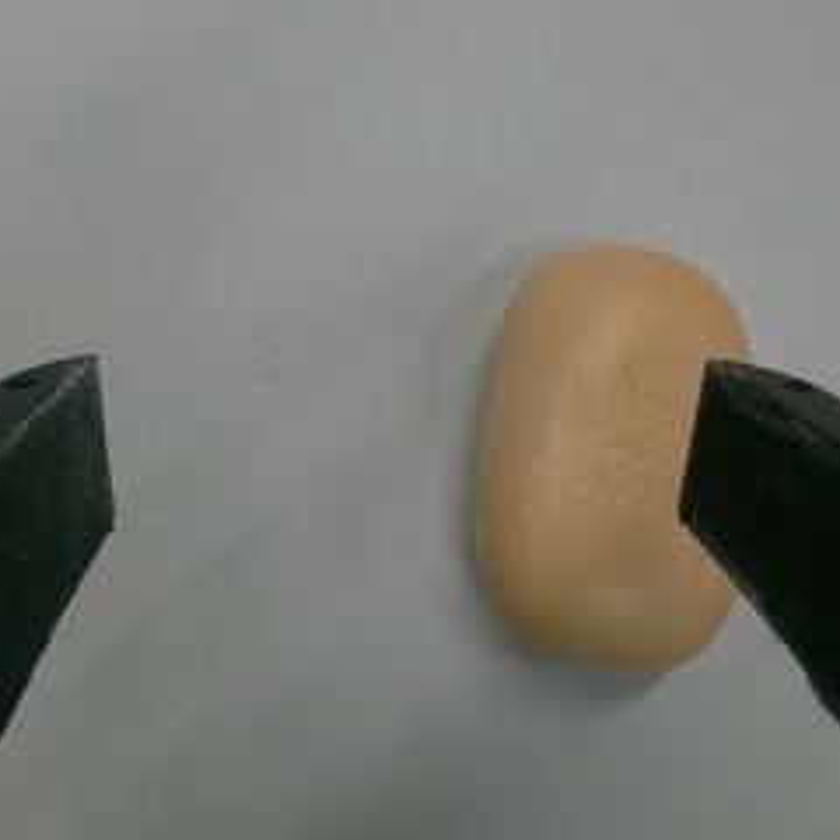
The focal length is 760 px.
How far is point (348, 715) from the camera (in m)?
0.163
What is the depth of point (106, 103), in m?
0.189
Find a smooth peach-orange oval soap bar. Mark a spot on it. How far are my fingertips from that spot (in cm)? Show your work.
Where the fingertips would meet: pixel (383, 387), depth ~ 10.8 cm
Smooth peach-orange oval soap bar: pixel (610, 589), depth ~ 14.9 cm
Ahead = object depth - fingertip depth = 14.9 - 10.8 = 4.1 cm
Right of the fingertips ~ 4.6 cm
Down from the fingertips ~ 3.8 cm
Total distance = sqrt(ahead**2 + right**2 + down**2) = sqrt(4.1**2 + 4.6**2 + 3.8**2) = 7.2 cm
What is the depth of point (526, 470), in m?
0.153
